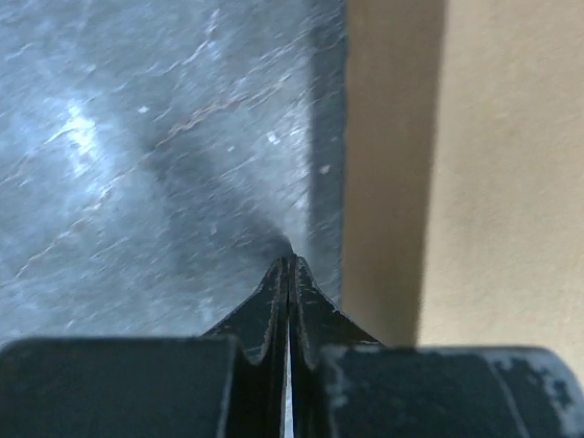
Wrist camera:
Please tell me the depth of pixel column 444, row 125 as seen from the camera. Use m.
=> 0.095 m
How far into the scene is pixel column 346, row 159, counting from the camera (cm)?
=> 14.5 cm
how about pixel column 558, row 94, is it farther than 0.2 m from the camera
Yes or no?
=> No
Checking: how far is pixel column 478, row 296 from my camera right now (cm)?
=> 11.4 cm
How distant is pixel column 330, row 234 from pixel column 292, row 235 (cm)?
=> 1.5 cm
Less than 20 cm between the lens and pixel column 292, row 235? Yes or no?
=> Yes
